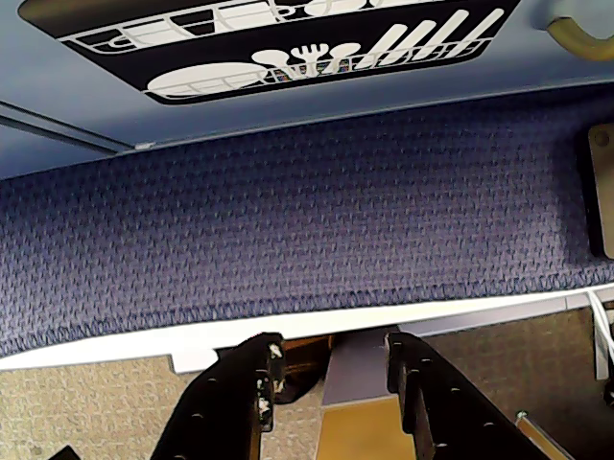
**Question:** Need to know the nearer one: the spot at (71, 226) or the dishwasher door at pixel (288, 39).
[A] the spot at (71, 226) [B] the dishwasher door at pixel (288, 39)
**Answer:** B

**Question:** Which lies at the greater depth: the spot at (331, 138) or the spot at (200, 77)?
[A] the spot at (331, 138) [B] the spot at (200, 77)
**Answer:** A

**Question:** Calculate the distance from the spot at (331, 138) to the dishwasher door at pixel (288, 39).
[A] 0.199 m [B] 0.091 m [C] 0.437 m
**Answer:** B

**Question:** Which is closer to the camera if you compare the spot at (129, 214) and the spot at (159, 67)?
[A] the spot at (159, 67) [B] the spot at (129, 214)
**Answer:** A

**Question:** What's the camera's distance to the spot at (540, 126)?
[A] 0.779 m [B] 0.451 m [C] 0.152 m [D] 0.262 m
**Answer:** D

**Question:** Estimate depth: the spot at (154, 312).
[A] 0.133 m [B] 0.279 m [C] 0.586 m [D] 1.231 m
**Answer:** B

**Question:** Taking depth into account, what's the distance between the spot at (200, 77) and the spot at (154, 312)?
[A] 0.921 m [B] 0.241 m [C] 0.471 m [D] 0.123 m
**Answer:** D

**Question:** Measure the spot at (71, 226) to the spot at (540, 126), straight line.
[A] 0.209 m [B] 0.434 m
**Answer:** A

